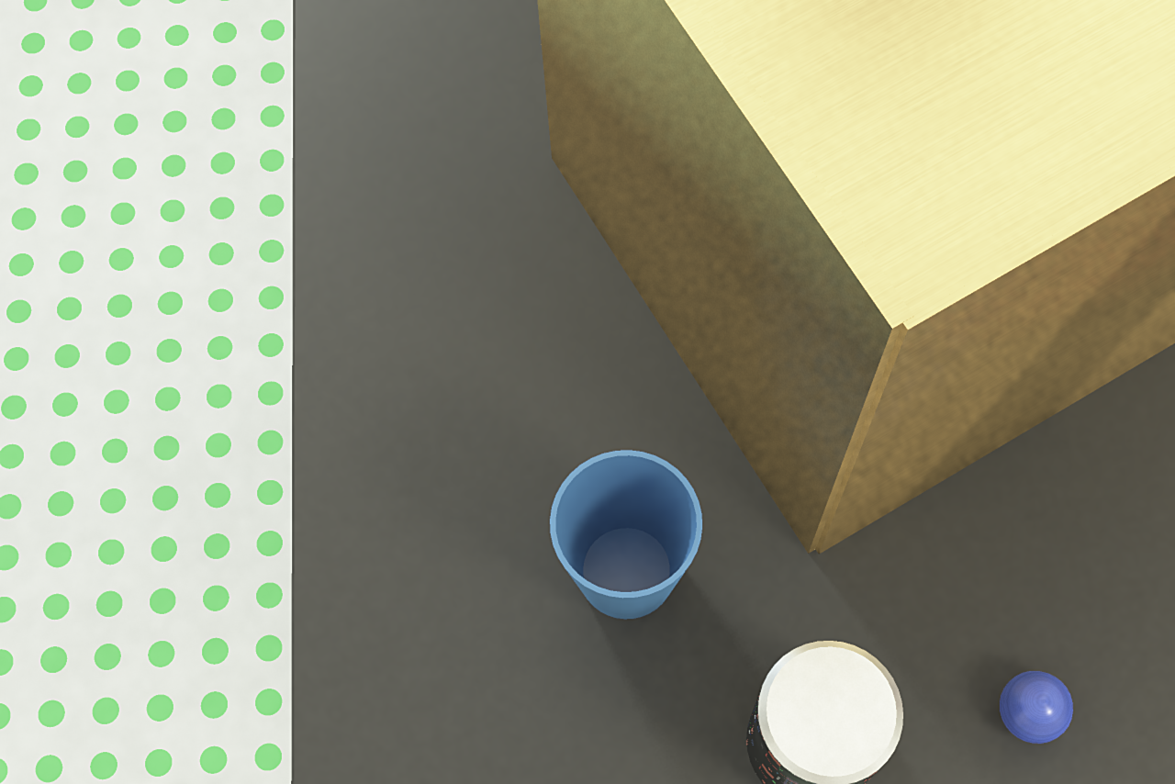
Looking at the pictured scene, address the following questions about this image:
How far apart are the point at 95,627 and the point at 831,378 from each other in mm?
1332

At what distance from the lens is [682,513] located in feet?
3.325

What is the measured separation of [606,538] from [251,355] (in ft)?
3.547

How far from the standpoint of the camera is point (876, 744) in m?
0.940

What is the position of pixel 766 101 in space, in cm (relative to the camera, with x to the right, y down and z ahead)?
(7.4, -12.0, 77.0)

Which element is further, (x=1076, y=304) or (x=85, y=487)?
(x=85, y=487)

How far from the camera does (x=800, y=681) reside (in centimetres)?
95.1

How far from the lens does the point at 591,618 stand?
1.076 m

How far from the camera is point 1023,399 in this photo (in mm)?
1011

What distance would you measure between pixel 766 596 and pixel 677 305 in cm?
17.7

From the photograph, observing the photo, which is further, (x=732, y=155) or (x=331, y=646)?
(x=331, y=646)

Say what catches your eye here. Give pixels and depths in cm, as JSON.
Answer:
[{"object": "cup", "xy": [626, 531], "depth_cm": 108.8}, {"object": "can", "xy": [824, 717], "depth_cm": 94.5}]

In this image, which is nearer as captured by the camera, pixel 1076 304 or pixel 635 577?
pixel 1076 304

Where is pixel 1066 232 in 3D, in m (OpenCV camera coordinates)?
(0.193, -0.064, 0.748)

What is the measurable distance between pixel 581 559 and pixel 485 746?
11.9 centimetres

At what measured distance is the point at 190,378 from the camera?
2.080m

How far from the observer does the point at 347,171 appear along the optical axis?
3.845ft

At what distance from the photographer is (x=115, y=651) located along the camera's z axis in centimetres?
198.2
